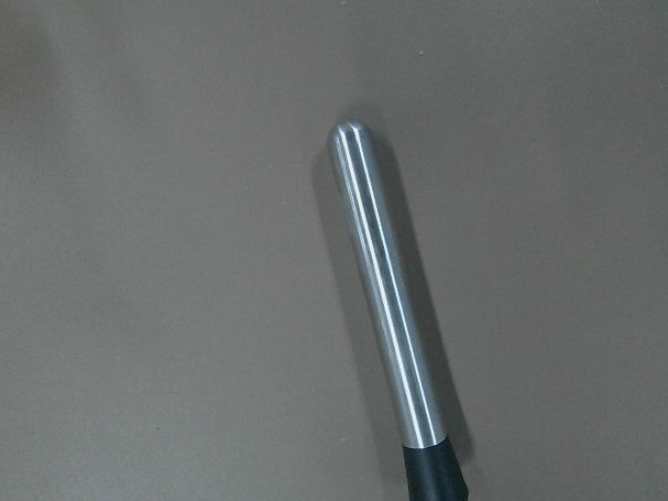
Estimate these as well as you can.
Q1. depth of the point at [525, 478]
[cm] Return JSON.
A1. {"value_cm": 29.3}

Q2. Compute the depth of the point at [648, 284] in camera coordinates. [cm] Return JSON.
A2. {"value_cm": 29.2}

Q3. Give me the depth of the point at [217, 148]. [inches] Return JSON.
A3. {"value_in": 10.8}

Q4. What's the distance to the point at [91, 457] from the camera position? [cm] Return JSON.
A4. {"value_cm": 27.9}

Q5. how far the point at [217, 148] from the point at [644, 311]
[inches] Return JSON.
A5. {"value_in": 10.1}

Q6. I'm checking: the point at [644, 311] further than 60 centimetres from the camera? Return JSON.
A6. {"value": false}

